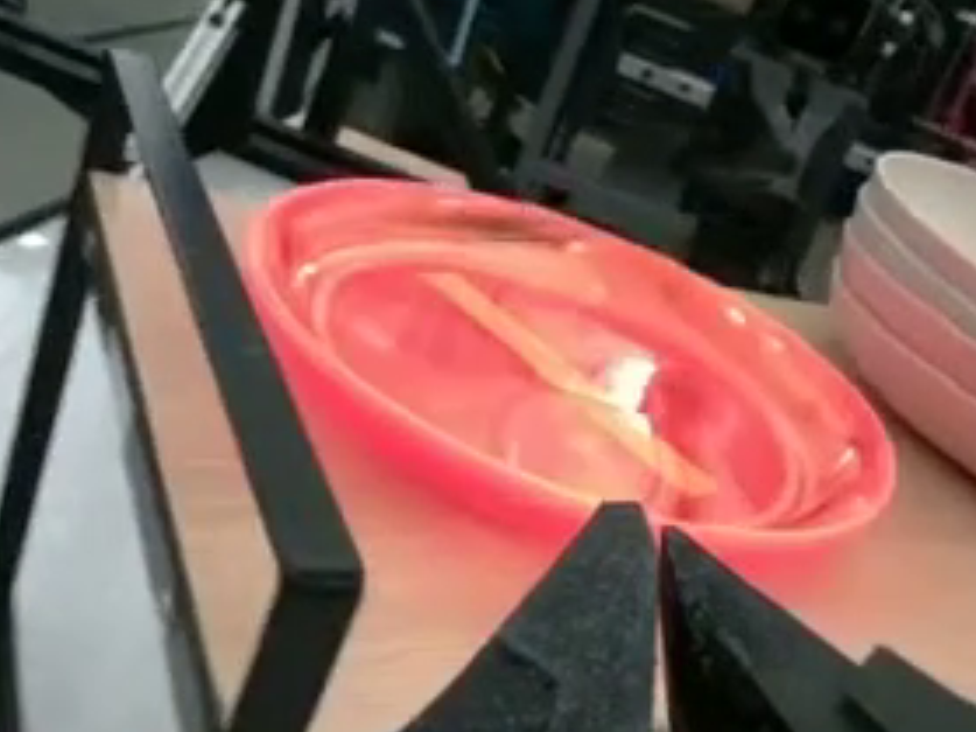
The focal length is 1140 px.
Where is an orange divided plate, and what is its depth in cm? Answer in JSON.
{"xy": [547, 373], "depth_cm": 26.8}
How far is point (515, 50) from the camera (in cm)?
278.1
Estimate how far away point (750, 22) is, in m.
0.582
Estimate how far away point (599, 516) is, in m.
0.104
